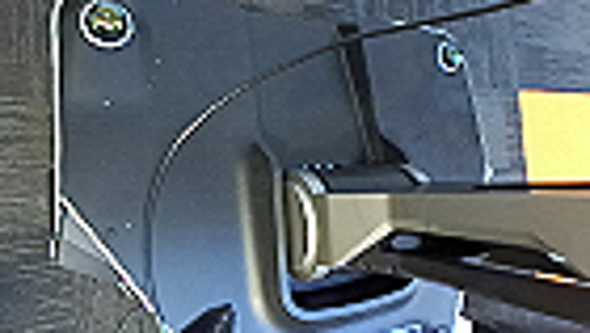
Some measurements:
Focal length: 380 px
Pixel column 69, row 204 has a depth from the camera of 36.8 centimeters.
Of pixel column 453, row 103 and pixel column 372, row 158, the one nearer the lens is pixel column 372, row 158.
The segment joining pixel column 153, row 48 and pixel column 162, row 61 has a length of 1.7 centimeters.
